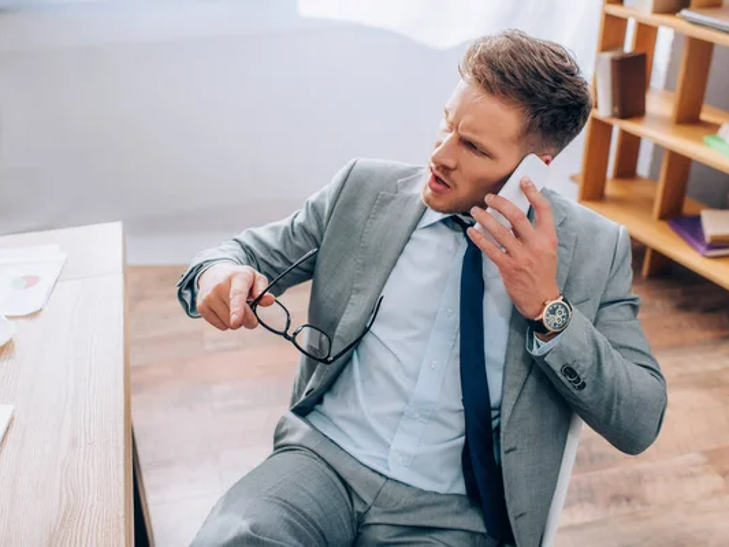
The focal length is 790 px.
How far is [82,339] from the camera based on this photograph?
4.07 ft

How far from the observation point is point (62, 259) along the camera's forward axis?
1454mm

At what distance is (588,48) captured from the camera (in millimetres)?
2958

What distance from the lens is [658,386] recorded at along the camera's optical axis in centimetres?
122

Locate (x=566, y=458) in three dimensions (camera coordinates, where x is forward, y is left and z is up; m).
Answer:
(1.15, -0.29, -0.27)

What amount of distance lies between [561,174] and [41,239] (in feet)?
7.41

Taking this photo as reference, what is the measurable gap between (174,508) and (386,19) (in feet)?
5.66

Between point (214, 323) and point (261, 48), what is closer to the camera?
point (214, 323)

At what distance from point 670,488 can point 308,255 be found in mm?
1201

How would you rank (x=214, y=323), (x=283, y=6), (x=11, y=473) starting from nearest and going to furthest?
(x=11, y=473)
(x=214, y=323)
(x=283, y=6)

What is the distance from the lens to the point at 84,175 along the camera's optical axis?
2.83 m

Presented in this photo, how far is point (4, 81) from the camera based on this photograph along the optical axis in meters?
2.64

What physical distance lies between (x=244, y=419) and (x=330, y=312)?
0.91 meters

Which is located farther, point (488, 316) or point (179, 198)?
point (179, 198)

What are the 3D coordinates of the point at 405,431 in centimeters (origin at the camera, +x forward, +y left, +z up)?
(129, -7, -26)

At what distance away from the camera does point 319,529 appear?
1.20 metres

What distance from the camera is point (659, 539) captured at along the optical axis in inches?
71.2

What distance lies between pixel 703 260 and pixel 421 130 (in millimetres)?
1104

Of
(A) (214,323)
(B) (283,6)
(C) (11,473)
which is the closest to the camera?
(C) (11,473)

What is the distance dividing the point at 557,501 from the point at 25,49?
7.49ft

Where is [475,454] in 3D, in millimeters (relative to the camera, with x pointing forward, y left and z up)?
(1246, -173, -284)

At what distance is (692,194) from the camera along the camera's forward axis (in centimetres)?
321

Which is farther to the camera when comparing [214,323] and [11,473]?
[214,323]
